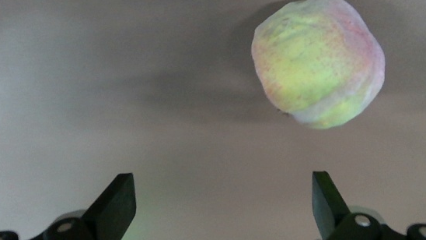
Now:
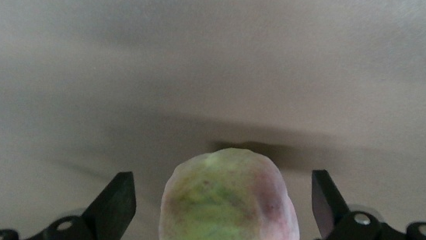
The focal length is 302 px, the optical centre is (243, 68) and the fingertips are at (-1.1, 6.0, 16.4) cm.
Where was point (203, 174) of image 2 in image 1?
[281, 17]
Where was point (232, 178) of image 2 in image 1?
[307, 10]
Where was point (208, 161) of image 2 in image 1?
[282, 7]
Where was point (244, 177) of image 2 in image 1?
[318, 6]
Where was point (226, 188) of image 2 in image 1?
[304, 17]
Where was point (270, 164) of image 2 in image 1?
out of view
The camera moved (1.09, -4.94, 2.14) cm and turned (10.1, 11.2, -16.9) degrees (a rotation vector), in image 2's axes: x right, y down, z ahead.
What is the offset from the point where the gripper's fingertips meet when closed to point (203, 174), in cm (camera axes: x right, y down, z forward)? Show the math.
Match in image 1: (281, 17)
Lens distortion: small
With the camera's turn undone = (281, 17) rotated by (-10.1, -11.2, 16.9) degrees = (227, 75)
Shift in y = 75 - 174 = -99 px
Pixels from centre = 75 - 68 = 7 px
Depth = (focal length * move down - pixels from centre * move ahead) / shift = (302 * (-4.94) - 7 * 2.14) / (-99) = (-1491.88 - 14.98) / (-99) = -1506.86 / (-99) = 15.2 cm
Right of the camera = (x - centre x) * depth / focal length = (203 - 243) * 15.2 / 302 = -2.0 cm
Down from the camera = (y - centre y) * depth / focal length = (174 - 68) * 15.2 / 302 = 5.3 cm
From the fingertips = (right, down, depth) - fingertips = (-2.0, 5.3, 15.2) - (-1.1, 6.0, 16.4) = (-0.9, -0.7, -1.2) cm
Would closing now pinch that exact spot? yes
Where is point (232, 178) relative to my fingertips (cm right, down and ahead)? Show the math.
Match in image 1: (307, 10)
Lens distortion: small
With the camera's turn undone = (307, 10) rotated by (-10.1, -11.2, 16.9) degrees = (253, 76)
Shift in y = 76 - 178 = -102 px
Pixels from centre = 76 - 68 = 8 px
Depth = (focal length * move down - pixels from centre * move ahead) / shift = (302 * (-4.94) - 8 * 2.14) / (-102) = (-1491.88 - 17.12) / (-102) = -1509 / (-102) = 14.8 cm
Right of the camera = (x - centre x) * depth / focal length = (232 - 243) * 14.8 / 302 = -0.5 cm
Down from the camera = (y - centre y) * depth / focal length = (178 - 68) * 14.8 / 302 = 5.4 cm
From the fingertips = (right, down, depth) - fingertips = (-0.5, 5.4, 14.8) - (-1.1, 6.0, 16.4) = (0.6, -0.6, -1.6) cm
Would closing now pinch that exact spot? yes
